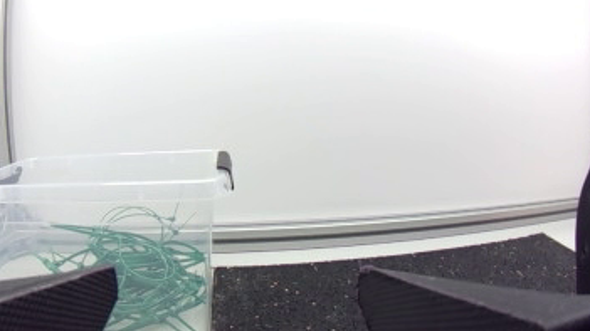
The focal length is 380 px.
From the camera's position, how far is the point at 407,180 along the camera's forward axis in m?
0.68

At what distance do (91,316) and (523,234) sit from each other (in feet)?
2.56

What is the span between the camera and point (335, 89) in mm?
625

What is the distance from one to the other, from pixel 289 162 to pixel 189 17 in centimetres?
28.8

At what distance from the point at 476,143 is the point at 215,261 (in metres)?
0.54

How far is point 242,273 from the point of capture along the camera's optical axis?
1.602 ft

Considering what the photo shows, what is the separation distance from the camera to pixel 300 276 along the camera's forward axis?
1.586 ft

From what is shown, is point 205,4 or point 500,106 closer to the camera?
point 205,4

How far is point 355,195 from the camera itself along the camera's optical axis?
66.6 cm

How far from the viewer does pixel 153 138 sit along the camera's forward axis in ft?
1.91

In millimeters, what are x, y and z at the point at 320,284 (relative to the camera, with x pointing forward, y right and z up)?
(462, 34, -149)

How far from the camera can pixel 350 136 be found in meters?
0.65

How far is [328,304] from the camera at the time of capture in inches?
16.34

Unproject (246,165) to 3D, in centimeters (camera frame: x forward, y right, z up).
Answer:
(61.9, -7.9, 0.0)

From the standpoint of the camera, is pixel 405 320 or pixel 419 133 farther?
pixel 419 133

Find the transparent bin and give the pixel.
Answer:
(113, 190)

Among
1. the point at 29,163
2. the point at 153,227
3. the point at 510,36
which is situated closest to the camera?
the point at 153,227

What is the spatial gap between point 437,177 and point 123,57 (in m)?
0.59
